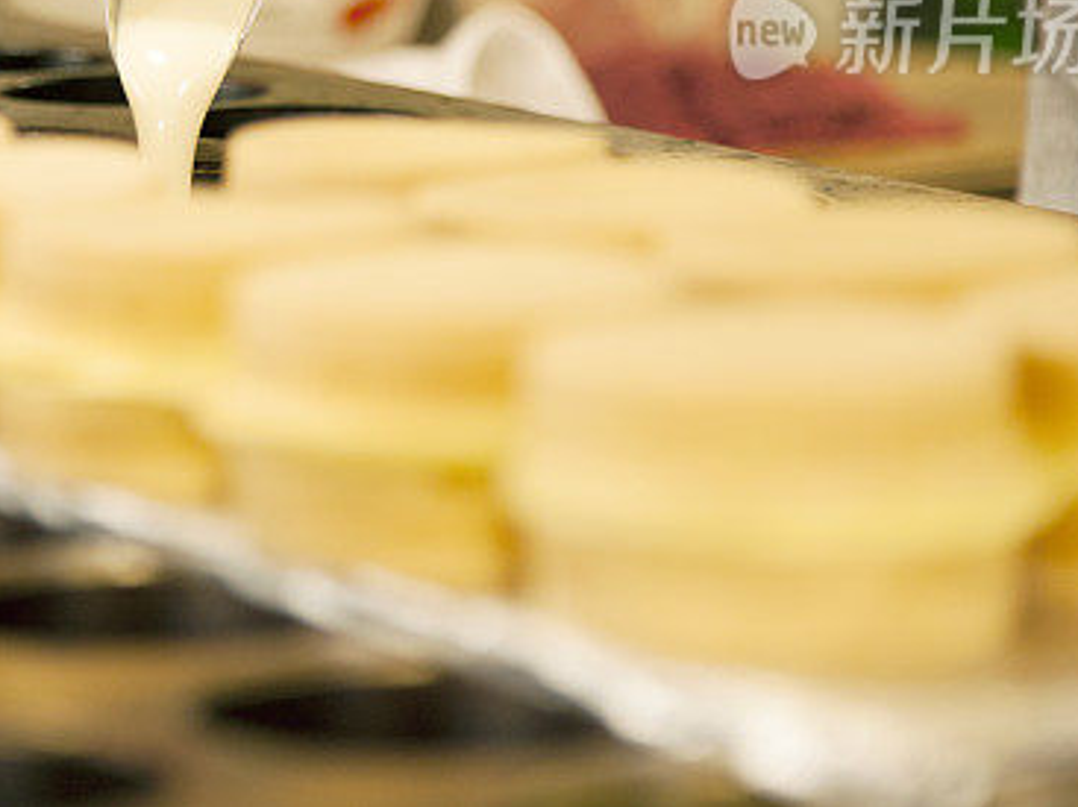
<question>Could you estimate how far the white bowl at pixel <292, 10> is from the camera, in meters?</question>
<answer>1.455 m</answer>
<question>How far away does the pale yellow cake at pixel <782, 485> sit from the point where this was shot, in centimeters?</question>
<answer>61.1 cm</answer>
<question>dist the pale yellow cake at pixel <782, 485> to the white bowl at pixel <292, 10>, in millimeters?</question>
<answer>849 mm</answer>
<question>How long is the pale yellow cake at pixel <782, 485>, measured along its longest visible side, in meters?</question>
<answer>0.080 m</answer>
